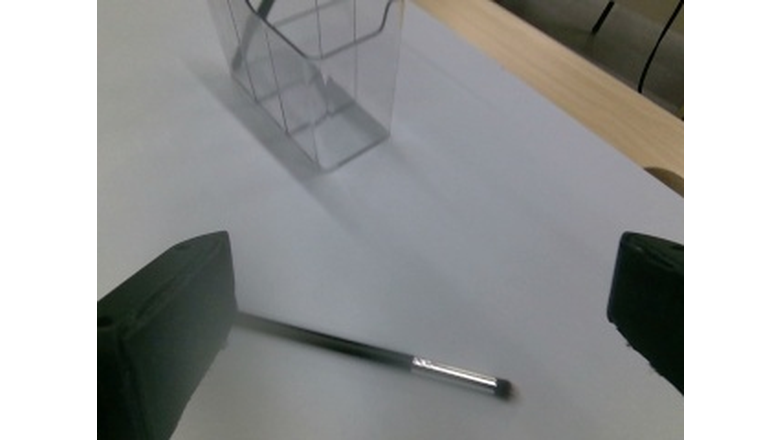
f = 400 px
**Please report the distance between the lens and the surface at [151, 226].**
About 22.9 centimeters

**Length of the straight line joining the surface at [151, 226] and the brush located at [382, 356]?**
About 15.3 centimeters

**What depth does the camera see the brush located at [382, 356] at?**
About 19.4 centimeters

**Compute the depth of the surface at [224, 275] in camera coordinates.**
About 8.2 centimeters

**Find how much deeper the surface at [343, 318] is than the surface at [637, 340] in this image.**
About 12.2 centimeters

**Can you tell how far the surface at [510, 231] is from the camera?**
About 24.1 centimeters

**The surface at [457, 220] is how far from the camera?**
About 24.3 centimeters

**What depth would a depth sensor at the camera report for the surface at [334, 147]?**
About 24.4 centimeters

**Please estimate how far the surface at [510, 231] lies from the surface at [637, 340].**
About 15.8 centimeters

